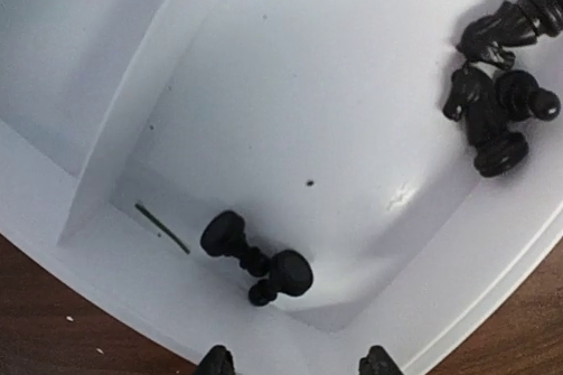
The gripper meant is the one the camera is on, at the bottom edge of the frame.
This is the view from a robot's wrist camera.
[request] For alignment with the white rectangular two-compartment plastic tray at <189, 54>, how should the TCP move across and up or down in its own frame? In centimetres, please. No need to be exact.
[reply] 3 centimetres to the left, 7 centimetres up
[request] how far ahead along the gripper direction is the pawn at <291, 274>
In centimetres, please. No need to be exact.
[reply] 3 centimetres
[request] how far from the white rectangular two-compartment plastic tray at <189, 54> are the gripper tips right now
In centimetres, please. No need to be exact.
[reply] 9 centimetres
